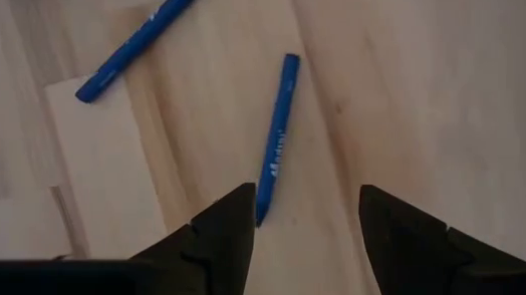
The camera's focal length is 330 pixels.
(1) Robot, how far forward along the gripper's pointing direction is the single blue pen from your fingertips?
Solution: 5.7 cm.
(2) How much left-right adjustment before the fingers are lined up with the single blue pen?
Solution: Left 1.5 cm.
